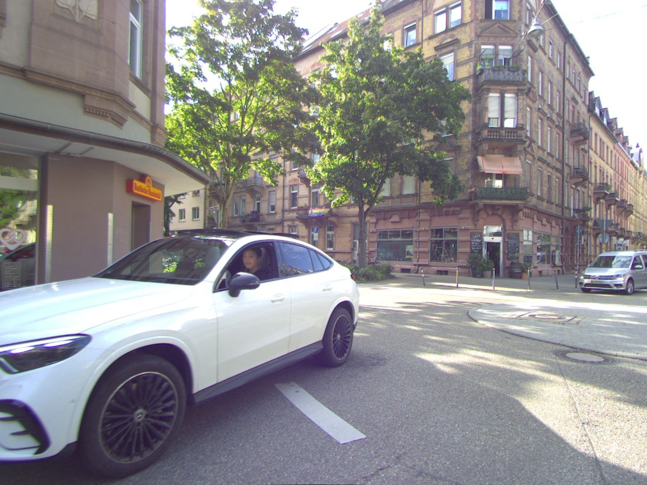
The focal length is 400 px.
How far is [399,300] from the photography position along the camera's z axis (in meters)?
11.8

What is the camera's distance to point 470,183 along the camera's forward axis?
2491 cm

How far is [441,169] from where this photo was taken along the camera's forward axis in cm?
2090

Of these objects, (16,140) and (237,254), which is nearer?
(237,254)

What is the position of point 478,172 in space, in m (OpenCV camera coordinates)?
(9.68, -4.20, 24.96)

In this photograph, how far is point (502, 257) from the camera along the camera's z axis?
25.0 meters

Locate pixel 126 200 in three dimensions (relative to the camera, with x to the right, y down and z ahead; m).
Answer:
(-4.16, -0.86, 8.38)

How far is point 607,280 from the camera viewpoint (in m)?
16.4

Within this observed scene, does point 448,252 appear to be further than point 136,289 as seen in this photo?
Yes

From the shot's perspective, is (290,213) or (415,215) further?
(290,213)

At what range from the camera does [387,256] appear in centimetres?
2921

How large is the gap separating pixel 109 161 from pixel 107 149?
0.75 m

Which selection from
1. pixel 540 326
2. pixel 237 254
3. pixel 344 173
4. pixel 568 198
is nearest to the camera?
pixel 237 254

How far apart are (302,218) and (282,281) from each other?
31.1m

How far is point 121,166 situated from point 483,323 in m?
7.93

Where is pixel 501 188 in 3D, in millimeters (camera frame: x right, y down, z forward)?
(10698, -3137, 24072)

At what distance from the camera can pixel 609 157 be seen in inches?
1966

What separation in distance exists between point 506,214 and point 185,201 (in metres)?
39.0

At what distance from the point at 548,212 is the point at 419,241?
37.2 ft

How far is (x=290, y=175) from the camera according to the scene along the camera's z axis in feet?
121

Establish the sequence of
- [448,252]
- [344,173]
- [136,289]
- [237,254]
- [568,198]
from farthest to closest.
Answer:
[568,198] → [448,252] → [344,173] → [237,254] → [136,289]

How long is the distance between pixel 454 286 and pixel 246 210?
85.2ft

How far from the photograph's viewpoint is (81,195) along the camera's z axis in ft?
24.1
